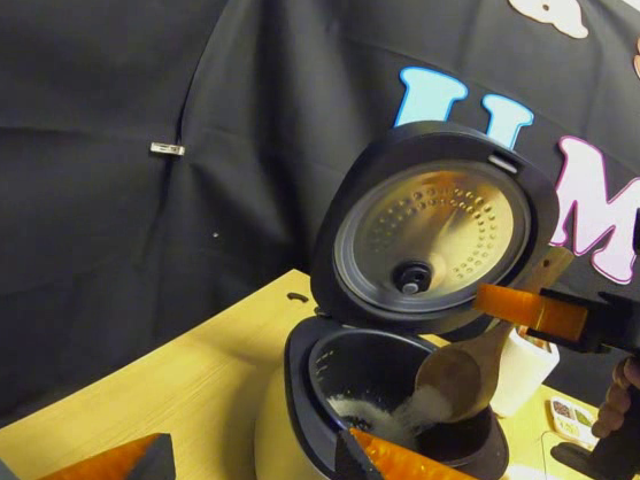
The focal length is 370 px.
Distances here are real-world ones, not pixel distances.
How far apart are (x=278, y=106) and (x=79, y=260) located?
646 millimetres

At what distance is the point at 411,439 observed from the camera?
0.366m

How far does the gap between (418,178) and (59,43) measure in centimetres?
67.7

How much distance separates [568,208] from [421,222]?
2.134 ft

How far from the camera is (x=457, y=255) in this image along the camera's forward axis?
379 mm

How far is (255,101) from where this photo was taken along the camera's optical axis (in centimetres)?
88.8

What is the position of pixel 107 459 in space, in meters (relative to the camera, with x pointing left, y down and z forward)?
(0.073, 0.090, 0.092)

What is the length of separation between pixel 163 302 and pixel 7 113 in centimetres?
70.6

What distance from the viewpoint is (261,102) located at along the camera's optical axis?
2.918 feet

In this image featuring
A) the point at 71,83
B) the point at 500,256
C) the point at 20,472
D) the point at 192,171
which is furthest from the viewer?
the point at 192,171

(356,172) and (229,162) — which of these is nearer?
(356,172)

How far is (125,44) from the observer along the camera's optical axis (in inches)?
23.71

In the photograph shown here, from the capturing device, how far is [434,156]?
0.945ft

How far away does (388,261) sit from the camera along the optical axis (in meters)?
0.382

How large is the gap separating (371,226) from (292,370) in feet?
0.552

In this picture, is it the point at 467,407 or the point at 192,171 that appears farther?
the point at 192,171

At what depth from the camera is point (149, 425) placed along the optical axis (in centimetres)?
32.4

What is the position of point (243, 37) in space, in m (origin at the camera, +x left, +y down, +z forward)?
(0.179, -0.638, 0.850)

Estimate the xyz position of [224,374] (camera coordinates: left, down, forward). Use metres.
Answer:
(0.126, 0.210, 0.458)

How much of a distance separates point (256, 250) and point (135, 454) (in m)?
0.835

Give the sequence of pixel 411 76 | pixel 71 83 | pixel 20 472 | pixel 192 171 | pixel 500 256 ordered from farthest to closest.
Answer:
pixel 192 171
pixel 411 76
pixel 71 83
pixel 500 256
pixel 20 472

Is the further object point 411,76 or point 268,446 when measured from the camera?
point 411,76

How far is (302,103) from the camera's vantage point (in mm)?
849
